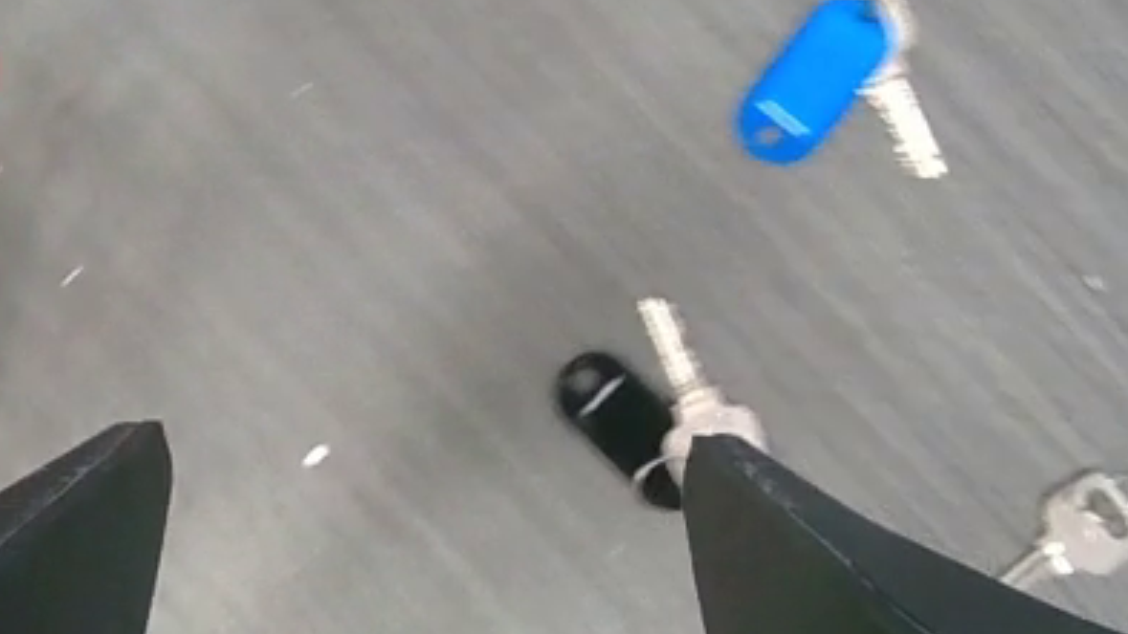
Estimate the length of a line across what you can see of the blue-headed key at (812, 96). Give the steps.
Actual size ~ 4.4 cm
Edge pixels: (739, 113), (905, 76)
Size in pixels = sqrt((905 - 739)**2 + (113 - 76)**2) = 170 px
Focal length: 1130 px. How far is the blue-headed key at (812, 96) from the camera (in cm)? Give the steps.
Distance = focal length * actual size / size in pixels = 1130 * 4.4 / 170 = 29.2 cm
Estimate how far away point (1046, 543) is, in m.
0.283
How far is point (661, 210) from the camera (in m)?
0.290
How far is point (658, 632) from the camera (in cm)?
28.7
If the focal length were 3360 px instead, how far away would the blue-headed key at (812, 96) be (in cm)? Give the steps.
Distance = focal length * actual size / size in pixels = 3360 * 4.4 / 170 = 87.0 cm
